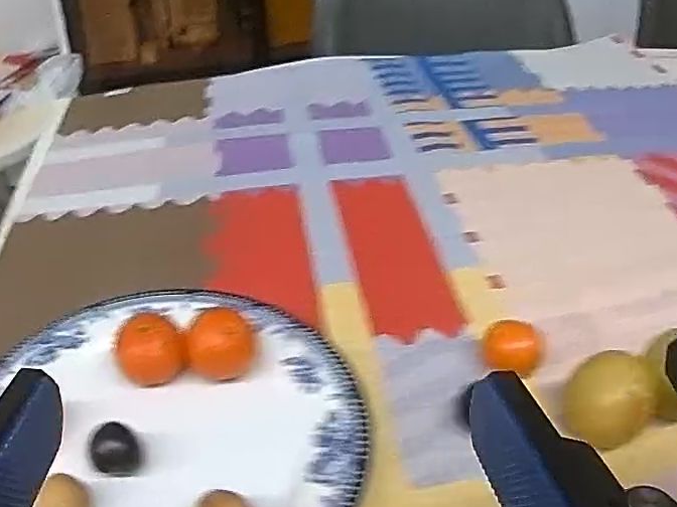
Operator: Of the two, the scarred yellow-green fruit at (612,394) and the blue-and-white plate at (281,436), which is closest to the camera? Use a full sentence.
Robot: From the camera's viewpoint, the closer of the scarred yellow-green fruit at (612,394) and the blue-and-white plate at (281,436) is the scarred yellow-green fruit.
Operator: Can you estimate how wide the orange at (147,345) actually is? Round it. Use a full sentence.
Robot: The real-world width of the orange at (147,345) is close to 4 cm.
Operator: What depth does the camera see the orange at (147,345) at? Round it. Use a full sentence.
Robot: The z-distance from the camera to the orange at (147,345) is 32 cm.
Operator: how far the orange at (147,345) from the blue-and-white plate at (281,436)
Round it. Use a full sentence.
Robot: In the real scene, the orange at (147,345) and the blue-and-white plate at (281,436) are separated by 9 cm, point to point.
